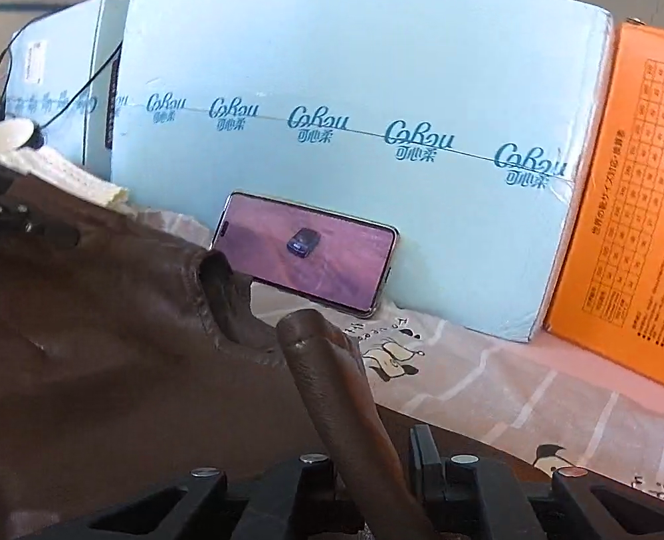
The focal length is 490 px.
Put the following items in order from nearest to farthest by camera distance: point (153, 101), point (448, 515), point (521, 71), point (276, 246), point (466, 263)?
point (448, 515) < point (521, 71) < point (466, 263) < point (276, 246) < point (153, 101)

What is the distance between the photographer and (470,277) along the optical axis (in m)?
0.378

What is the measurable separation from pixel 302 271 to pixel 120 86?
0.990 feet

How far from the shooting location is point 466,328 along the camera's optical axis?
359mm

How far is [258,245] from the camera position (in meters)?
0.422

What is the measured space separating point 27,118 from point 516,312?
80.9 centimetres

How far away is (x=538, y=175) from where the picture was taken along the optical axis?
339 millimetres

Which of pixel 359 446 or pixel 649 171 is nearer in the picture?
pixel 359 446

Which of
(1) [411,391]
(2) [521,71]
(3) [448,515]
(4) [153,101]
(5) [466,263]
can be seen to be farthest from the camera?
(4) [153,101]

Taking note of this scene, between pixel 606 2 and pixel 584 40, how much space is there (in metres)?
3.812

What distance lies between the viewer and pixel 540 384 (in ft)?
0.986

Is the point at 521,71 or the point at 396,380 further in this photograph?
the point at 521,71

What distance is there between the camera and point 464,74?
0.343 meters

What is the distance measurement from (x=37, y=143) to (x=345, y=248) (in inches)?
22.32

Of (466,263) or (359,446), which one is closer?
(359,446)

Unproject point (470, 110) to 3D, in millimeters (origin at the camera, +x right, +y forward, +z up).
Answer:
(100, 347, 121)

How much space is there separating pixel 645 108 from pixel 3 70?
3.366 feet

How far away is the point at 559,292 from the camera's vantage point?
0.398m

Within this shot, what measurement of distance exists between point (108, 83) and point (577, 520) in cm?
64.1

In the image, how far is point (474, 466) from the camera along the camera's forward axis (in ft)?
0.291

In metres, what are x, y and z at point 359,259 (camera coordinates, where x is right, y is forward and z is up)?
(0.022, 0.392, 0.008)

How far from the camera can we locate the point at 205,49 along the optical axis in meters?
0.428

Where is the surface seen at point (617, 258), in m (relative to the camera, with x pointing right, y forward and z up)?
(0.232, 0.359, 0.014)
